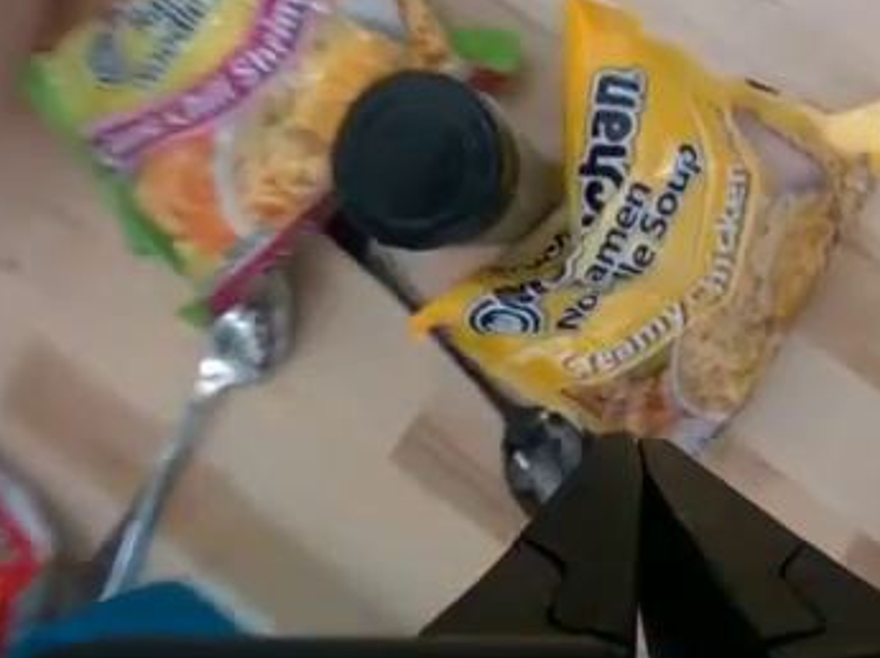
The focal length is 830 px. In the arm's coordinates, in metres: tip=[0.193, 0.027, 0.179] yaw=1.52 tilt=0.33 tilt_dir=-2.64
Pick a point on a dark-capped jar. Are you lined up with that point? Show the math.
Dark-capped jar: pixel (424, 159)
Going straight down, the gripper lands at: (678, 352)
Error right in the picture ≈ -0.061 m
Error up in the picture ≈ 0.053 m
Picture right, in the arm's axes = (cos(yaw), sin(yaw)) = (cos(1.52), sin(1.52)) = (0.051, 0.999)
Picture up, in the arm's axes = (-sin(yaw), cos(yaw)) = (-0.999, 0.051)
Move = error right × picture right + error up × picture up = -0.061 × (0.051, 0.999) + 0.053 × (-0.999, 0.051) = (-0.056, -0.058) m
Target = tip + move = (0.193, 0.027) + (-0.056, -0.058) = (0.137, -0.031) m
Length of the move = √((-0.056)² + (-0.058)²) = 0.081 m
Lined up (within 0.02 m)? 0.081 ≥ 0.02, so no
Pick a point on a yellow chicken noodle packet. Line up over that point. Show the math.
Yellow chicken noodle packet: pixel (677, 225)
Going straight down, the gripper lands at: (678, 352)
Error right in the picture ≈ -0.001 m
Error up in the picture ≈ 0.038 m
Picture right, in the arm's axes = (cos(yaw), sin(yaw)) = (cos(1.52), sin(1.52)) = (0.051, 0.999)
Picture up, in the arm's axes = (-sin(yaw), cos(yaw)) = (-0.999, 0.051)
Move = error right × picture right + error up × picture up = -0.001 × (0.051, 0.999) + 0.038 × (-0.999, 0.051) = (-0.038, 0.001) m
Target = tip + move = (0.193, 0.027) + (-0.038, 0.001) = (0.155, 0.028) m
Length of the move = √((-0.038)² + 0.001²) = 0.038 m
Lined up already (within 0.02 m)? 0.038 ≥ 0.02, so no
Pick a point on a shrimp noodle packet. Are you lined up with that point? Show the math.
Shrimp noodle packet: pixel (218, 85)
Going straight down, the gripper lands at: (678, 352)
Error right in the picture ≈ -0.152 m
Error up in the picture ≈ 0.085 m
Picture right, in the arm's axes = (cos(yaw), sin(yaw)) = (cos(1.52), sin(1.52)) = (0.051, 0.999)
Picture up, in the arm's axes = (-sin(yaw), cos(yaw)) = (-0.999, 0.051)
Move = error right × picture right + error up × picture up = -0.152 × (0.051, 0.999) + 0.085 × (-0.999, 0.051) = (-0.093, -0.148) m
Target = tip + move = (0.193, 0.027) + (-0.093, -0.148) = (0.100, -0.121) m
Length of the move = √((-0.093)² + (-0.148)²) = 0.175 m
Lined up (within 0.02 m)? 0.175 ≥ 0.02, so no
